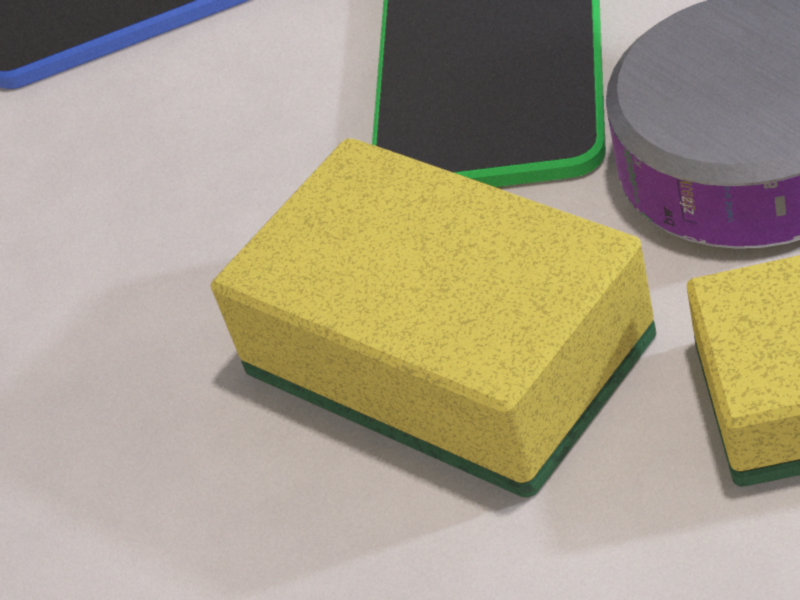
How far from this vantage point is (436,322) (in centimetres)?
53.0

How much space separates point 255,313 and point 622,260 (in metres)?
0.106

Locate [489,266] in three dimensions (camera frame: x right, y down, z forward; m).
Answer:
(0.025, -0.009, 0.541)

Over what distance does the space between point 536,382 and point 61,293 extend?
0.189 meters

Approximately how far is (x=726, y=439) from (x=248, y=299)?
141 mm

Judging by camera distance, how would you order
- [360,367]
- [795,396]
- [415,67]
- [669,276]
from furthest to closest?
[415,67] → [669,276] → [360,367] → [795,396]

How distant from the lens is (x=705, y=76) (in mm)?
584

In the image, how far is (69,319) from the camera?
0.621 metres

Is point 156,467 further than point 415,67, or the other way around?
point 415,67

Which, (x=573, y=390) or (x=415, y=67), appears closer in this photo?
(x=573, y=390)

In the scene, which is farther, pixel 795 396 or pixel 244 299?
pixel 244 299

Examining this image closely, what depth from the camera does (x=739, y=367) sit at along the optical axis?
1.685 feet

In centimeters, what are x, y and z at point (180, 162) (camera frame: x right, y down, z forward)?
(-7.5, -4.7, 66.2)

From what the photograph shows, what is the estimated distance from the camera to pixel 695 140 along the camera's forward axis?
56.6cm

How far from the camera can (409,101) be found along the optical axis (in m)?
0.646

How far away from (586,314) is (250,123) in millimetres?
189

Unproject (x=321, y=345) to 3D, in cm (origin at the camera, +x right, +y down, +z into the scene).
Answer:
(-2.2, 1.3, 54.3)

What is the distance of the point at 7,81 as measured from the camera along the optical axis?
2.316ft

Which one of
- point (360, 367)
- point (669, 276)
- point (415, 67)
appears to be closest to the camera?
point (360, 367)

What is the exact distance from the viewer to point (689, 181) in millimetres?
562

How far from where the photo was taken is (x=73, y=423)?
590mm

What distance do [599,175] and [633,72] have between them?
1.53 inches

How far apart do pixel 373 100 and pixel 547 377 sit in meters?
0.178
